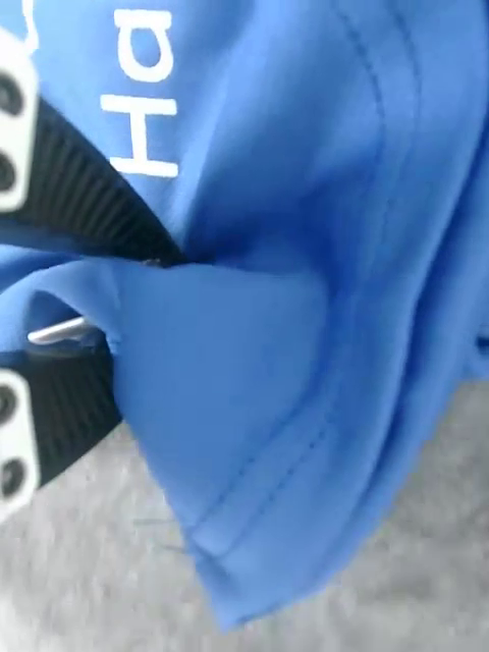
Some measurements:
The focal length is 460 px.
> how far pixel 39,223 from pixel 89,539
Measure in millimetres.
around 122 millimeters
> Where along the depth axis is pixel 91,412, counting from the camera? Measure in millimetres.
around 96 millimeters
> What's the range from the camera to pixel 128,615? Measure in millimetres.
around 151 millimeters
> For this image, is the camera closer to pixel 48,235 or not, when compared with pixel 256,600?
yes
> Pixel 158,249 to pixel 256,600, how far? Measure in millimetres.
around 91 millimeters
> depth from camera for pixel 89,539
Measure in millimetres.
around 162 millimeters
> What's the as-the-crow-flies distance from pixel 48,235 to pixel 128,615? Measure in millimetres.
around 127 millimeters
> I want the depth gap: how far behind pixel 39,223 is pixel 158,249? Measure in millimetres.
around 34 millimeters
